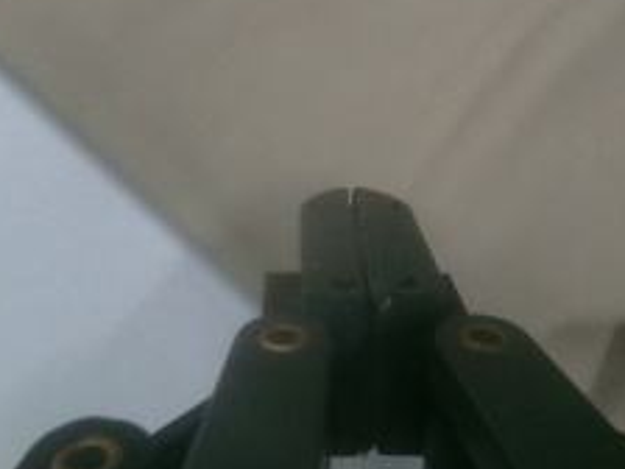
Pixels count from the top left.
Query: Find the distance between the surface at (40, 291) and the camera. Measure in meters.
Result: About 0.110 meters
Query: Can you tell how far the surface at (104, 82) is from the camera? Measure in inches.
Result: About 5.1 inches
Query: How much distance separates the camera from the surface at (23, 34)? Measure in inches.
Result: About 5.0 inches
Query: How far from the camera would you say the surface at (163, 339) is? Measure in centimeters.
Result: About 10.9 centimeters
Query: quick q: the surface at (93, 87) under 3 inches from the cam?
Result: No
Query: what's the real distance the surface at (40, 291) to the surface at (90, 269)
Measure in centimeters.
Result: About 1.0 centimeters
